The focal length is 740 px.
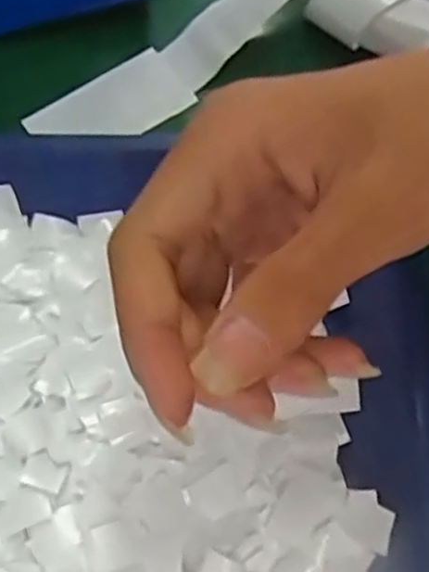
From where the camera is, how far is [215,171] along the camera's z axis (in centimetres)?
18.7

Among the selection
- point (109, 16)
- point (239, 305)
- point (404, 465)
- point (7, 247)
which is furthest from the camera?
point (109, 16)

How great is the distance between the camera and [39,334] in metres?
0.293

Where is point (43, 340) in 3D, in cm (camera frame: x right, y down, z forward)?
(-6.8, 2.2, 29.1)

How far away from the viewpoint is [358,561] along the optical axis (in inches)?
9.79

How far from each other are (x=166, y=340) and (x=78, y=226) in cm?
15.1

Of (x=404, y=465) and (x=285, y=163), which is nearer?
(x=285, y=163)

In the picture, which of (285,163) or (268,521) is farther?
(268,521)

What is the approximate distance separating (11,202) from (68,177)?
0.027 meters

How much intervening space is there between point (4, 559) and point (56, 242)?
5.08 inches

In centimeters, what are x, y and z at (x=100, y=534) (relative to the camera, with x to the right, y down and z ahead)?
(-3.9, 8.4, 24.6)

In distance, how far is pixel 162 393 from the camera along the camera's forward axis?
0.573ft

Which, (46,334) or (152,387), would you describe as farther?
(46,334)

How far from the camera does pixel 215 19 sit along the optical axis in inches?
14.25

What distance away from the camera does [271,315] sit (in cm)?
17.3

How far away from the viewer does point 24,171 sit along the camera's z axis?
1.001 feet

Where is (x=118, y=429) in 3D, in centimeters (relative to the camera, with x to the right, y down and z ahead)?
(-3.5, 5.3, 26.8)

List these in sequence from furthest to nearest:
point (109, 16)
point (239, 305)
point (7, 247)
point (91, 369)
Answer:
point (109, 16) → point (7, 247) → point (91, 369) → point (239, 305)

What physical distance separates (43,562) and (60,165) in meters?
0.156

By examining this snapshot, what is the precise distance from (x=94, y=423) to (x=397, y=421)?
0.354ft

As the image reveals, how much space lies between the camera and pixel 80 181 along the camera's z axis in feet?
1.014

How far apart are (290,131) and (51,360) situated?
0.143m

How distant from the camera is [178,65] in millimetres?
361
